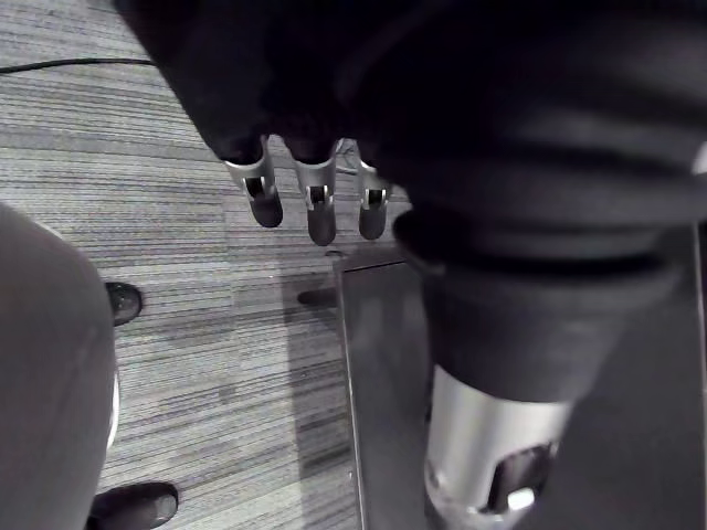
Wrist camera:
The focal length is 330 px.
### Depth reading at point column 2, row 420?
79 millimeters.

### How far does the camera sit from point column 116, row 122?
493 millimeters.

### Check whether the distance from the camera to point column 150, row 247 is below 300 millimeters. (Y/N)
N.

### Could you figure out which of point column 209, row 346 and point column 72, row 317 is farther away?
Point column 209, row 346.

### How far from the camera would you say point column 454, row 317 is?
76 millimeters.

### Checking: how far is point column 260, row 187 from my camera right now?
142 millimeters.

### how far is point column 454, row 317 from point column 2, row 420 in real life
110 millimeters.

